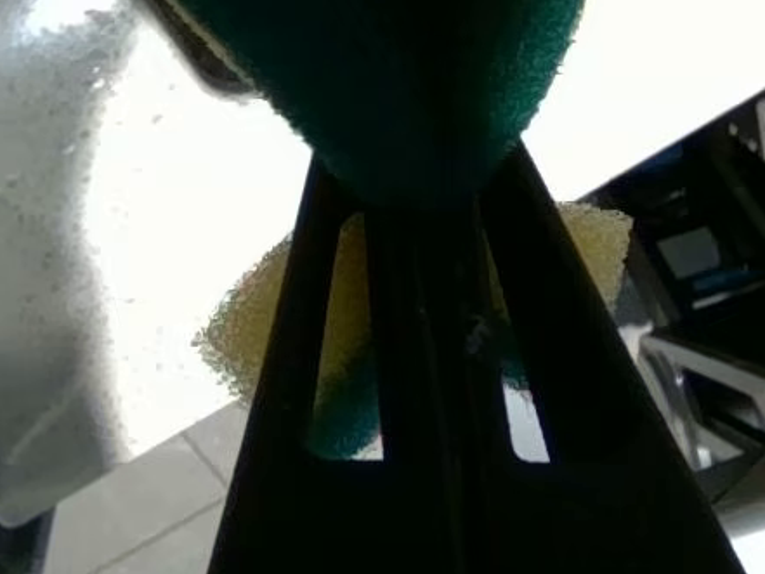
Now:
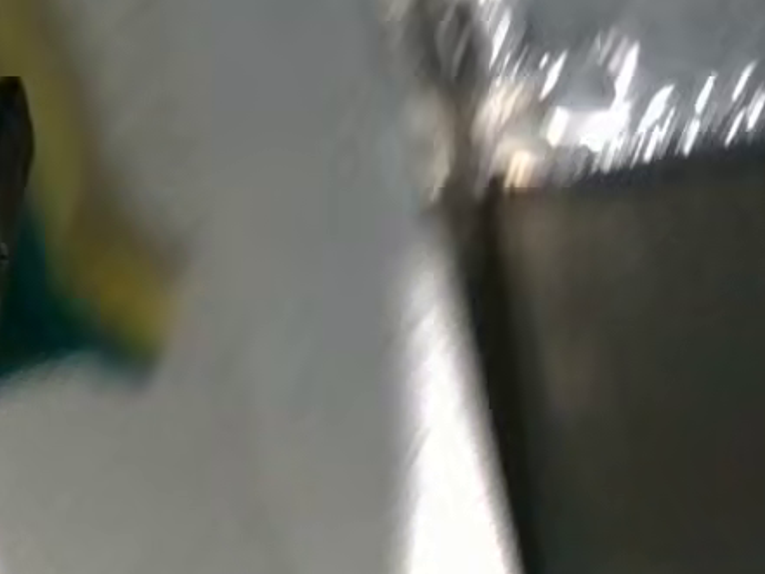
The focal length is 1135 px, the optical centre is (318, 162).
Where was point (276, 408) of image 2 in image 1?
out of view
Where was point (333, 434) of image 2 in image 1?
out of view
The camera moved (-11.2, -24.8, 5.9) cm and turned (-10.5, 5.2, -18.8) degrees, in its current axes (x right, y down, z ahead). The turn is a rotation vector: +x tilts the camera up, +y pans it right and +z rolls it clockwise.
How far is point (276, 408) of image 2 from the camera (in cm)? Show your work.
Same point in image 1: out of view, so can't triangulate
Depth ≈ 25.7 cm
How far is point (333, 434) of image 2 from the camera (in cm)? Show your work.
Same point in image 1: out of view, so can't triangulate
Depth ≈ 26.1 cm
